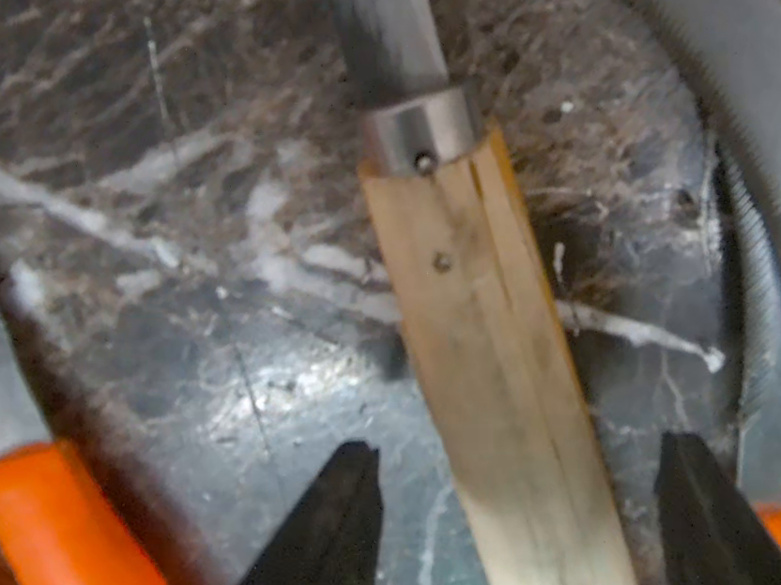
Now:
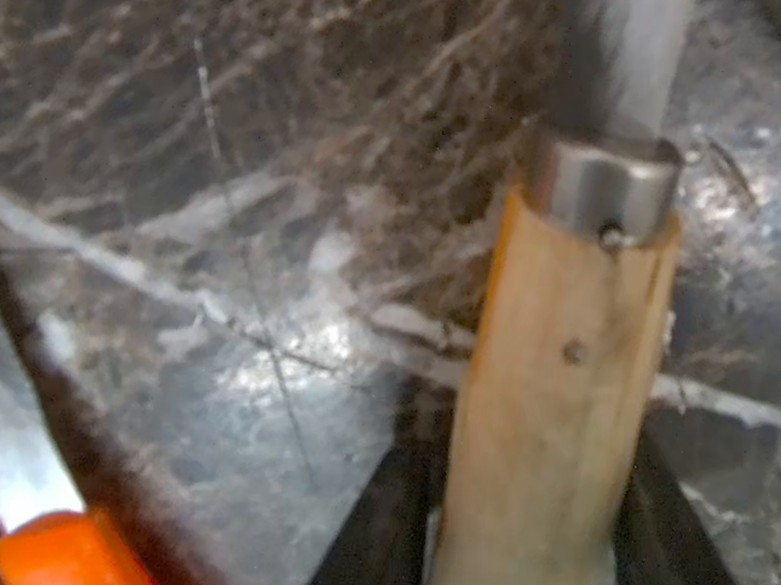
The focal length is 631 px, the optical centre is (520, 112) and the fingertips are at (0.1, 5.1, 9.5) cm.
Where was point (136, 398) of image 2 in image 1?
[97, 339]
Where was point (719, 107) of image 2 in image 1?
[586, 64]
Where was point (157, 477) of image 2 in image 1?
[117, 413]
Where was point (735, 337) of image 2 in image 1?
[616, 264]
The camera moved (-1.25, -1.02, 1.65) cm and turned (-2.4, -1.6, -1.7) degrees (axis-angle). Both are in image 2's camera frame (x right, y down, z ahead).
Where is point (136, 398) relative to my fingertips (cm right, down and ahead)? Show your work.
In image 1: (97, 339)
Lens distortion: small
Without the rotation = (97, 339) rotated by (2.4, 1.6, 1.7) degrees = (122, 294)
Disparity in y = 294 - 398 = -104 px
Pixels from centre = 294 - 112 = 182 px
Depth = (focal length * move down - pixels from centre * move ahead) / disparity = (631 * (-1.02) - 182 * 1.65) / (-104) = (-643.62 - 300.3) / (-104) = -943.92 / (-104) = 9.1 cm
Right of the camera ~ -5.5 cm
Down from the camera ~ 3.9 cm
From the fingertips = (right, down, depth) - fingertips = (-5.5, 3.9, 9.1) - (0.1, 5.1, 9.5) = (-5.6, -1.2, -0.4) cm
Is that point where the fingertips would close? no
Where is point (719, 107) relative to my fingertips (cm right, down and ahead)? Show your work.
In image 1: (586, 64)
Lens distortion: small
Without the rotation = (586, 64) rotated by (2.4, 1.6, 1.7) degrees = (606, 39)
Disparity in x = 606 - 719 = -113 px
Pixels from centre = 606 - 520 = 86 px
Depth = (focal length * move right - pixels from centre * move ahead) / disparity = (631 * (-1.25) - 86 * 1.65) / (-113) = (-788.75 - 141.9) / (-113) = -930.65 / (-113) = 8.2 cm
Right of the camera = (x - centre x) * depth / focal length = (719 - 520) * 8.2 / 631 = 2.6 cm
Down from the camera = (y - centre y) * depth / focal length = (107 - 112) * 8.2 / 631 = -0.1 cm
From the fingertips = (right, down, depth) - fingertips = (2.6, -0.1, 8.2) - (0.1, 5.1, 9.5) = (2.5, -5.2, -1.3) cm
Is that point where the fingertips would close? no
